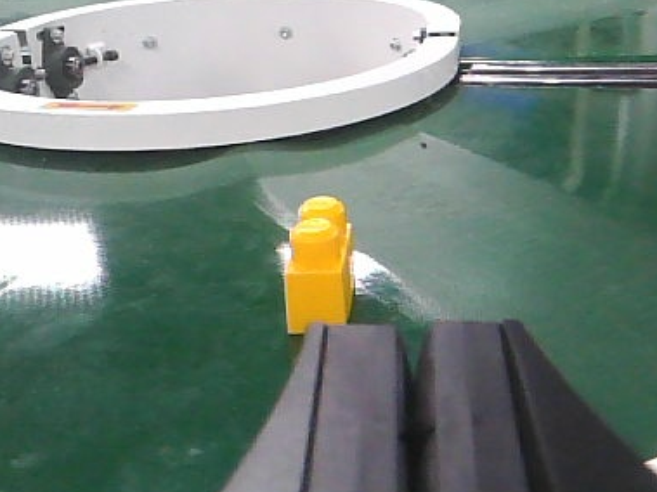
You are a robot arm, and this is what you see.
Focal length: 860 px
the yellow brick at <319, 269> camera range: 45.6 cm
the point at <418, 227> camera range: 57.8 cm
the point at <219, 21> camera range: 129.6 cm
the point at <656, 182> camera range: 62.1 cm
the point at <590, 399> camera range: 40.0 cm
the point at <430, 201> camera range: 61.8 cm
